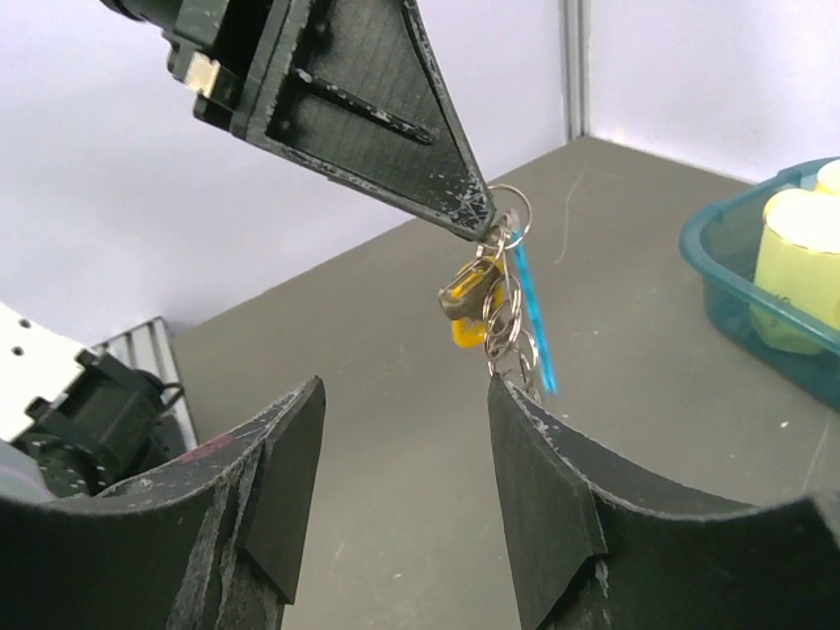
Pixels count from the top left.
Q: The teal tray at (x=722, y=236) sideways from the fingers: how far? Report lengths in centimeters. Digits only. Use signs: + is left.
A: -28
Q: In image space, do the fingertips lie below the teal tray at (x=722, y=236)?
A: yes
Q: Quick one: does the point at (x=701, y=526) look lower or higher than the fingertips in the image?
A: lower
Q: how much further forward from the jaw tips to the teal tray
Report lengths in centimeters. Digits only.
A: 28
